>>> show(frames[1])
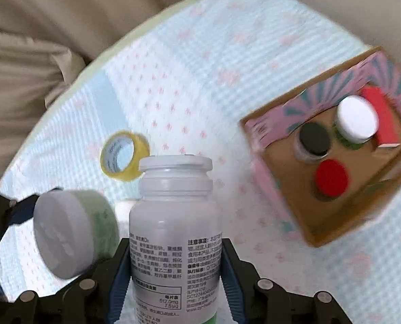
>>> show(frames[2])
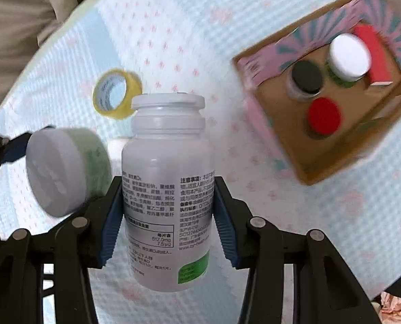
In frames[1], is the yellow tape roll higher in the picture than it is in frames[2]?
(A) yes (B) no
B
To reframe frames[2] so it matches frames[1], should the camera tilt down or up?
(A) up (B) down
A
